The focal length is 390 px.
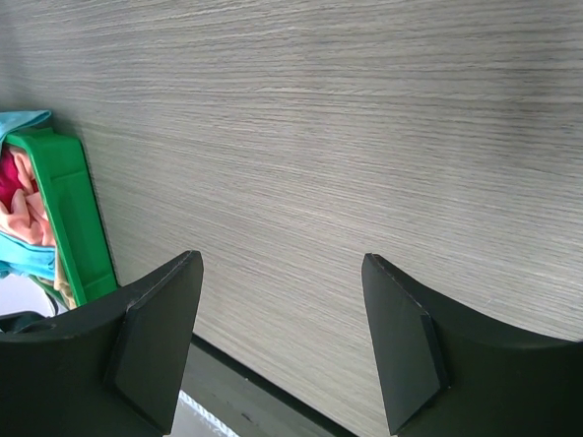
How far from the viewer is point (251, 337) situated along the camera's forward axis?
38.0 centimetres

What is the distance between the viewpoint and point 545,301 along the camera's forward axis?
7.75 inches

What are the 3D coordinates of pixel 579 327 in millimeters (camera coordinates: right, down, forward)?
(142, 54, 191)

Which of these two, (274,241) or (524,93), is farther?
(274,241)

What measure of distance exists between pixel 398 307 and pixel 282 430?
0.36m

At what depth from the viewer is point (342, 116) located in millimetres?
229

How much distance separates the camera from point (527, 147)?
0.18 m

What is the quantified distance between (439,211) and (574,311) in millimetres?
80

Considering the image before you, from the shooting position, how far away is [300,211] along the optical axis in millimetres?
278

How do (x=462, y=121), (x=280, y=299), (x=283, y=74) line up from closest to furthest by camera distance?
(x=462, y=121), (x=283, y=74), (x=280, y=299)

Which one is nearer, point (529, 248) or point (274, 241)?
point (529, 248)

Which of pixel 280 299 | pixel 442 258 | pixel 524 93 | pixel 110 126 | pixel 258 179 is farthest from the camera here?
pixel 110 126

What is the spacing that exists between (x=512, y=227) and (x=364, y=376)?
0.17 m

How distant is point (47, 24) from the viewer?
1.332 ft

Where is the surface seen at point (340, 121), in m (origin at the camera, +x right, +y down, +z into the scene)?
(0.029, -0.058, 0.231)

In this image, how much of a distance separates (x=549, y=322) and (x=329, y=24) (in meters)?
0.20

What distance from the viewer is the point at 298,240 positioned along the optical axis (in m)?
0.29

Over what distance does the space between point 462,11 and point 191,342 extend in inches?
16.90

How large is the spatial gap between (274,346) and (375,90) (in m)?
0.25

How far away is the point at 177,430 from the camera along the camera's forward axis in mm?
607

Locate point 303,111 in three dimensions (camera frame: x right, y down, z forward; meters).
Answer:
(0.008, -0.068, 0.245)

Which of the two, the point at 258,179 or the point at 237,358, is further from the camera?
the point at 237,358

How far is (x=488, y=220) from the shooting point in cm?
20.0
